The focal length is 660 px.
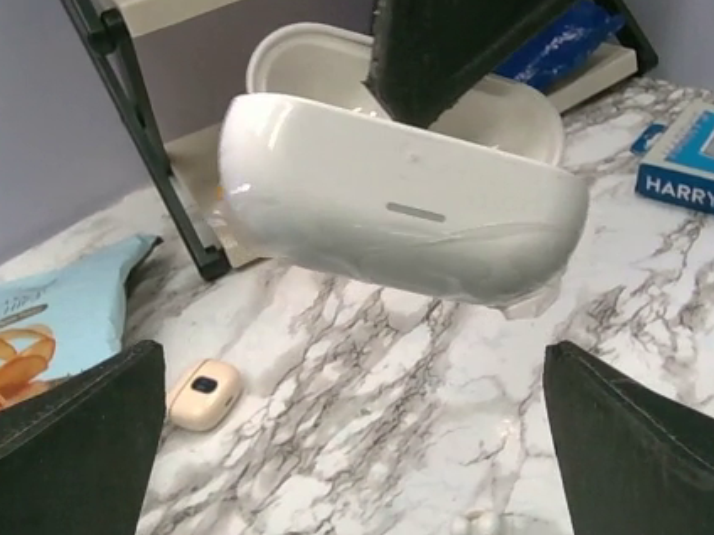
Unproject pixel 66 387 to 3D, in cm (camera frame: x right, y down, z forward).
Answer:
(-5.0, 2.1, 11.5)

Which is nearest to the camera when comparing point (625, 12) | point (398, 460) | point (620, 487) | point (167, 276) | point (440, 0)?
point (620, 487)

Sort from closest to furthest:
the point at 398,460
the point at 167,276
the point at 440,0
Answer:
the point at 440,0 → the point at 398,460 → the point at 167,276

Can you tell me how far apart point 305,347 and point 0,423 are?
39.8 centimetres

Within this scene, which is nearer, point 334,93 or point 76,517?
point 76,517

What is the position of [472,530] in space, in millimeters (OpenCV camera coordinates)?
(64, 145, 358)

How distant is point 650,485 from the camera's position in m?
0.090

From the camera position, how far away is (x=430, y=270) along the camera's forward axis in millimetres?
114

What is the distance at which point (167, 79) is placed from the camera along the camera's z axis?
0.703 metres

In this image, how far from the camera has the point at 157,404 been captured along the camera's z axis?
0.144 meters

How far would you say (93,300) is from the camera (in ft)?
1.656

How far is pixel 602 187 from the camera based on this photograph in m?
0.565

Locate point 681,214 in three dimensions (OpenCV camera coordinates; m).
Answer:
(0.261, -0.043, 0.518)

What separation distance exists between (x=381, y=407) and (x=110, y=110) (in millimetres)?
456

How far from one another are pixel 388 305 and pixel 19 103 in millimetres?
415

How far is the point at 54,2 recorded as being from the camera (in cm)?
62.7

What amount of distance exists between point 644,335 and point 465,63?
1.186 ft

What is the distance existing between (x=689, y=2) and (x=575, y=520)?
27.36 inches

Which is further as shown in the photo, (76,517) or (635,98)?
(635,98)

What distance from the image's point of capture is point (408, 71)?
5.09 inches

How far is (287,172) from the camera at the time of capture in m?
0.107

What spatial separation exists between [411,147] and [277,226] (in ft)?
0.085

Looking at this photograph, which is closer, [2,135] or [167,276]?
[167,276]
